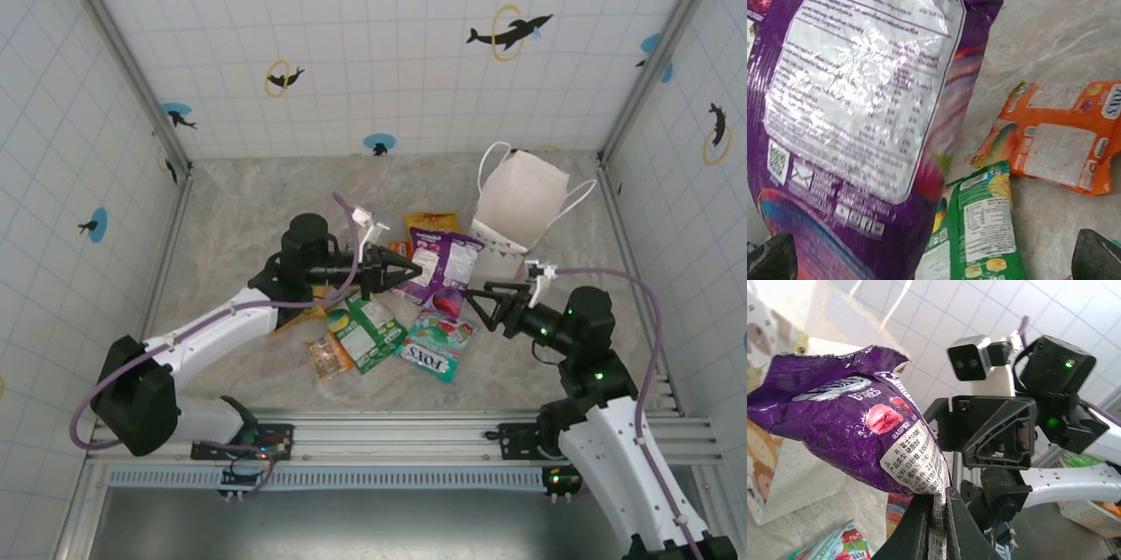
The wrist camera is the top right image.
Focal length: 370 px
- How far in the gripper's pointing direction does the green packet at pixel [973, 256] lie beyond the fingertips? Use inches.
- 7.2 inches.
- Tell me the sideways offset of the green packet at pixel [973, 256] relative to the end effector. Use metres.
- Right by 0.039 metres.
